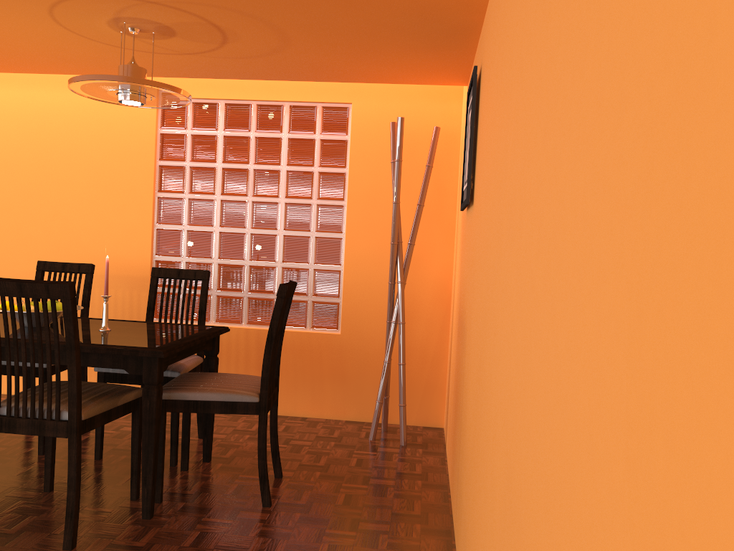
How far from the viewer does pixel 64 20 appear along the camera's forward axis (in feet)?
7.61

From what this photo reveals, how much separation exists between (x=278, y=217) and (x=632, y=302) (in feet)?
10.2

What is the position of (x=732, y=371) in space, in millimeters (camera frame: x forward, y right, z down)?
(302, 173, 46)

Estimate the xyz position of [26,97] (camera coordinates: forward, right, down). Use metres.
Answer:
(3.57, -1.92, -1.00)

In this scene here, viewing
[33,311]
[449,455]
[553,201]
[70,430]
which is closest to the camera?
[553,201]

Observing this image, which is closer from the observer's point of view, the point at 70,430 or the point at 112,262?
the point at 70,430

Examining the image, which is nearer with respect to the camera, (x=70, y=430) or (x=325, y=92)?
(x=70, y=430)

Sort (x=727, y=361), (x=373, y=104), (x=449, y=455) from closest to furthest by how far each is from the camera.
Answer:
(x=727, y=361), (x=449, y=455), (x=373, y=104)

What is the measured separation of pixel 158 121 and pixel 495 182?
103 inches

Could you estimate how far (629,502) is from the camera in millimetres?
434

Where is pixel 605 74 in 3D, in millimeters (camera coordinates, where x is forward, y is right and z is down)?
(557, 209, -175)

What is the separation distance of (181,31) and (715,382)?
7.99 feet

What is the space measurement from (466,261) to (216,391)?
39.6 inches

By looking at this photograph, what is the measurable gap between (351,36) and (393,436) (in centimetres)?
192

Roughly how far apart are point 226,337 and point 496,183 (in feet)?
7.92

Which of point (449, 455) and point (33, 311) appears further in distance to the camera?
point (449, 455)

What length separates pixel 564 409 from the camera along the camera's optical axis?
2.10 ft

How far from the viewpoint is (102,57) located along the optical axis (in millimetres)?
2781

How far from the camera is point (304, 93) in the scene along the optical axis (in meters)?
3.43

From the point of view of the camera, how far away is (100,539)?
197 cm

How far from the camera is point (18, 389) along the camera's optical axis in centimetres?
193

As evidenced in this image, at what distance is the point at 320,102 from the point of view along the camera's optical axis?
3441 mm

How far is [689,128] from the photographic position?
37 cm
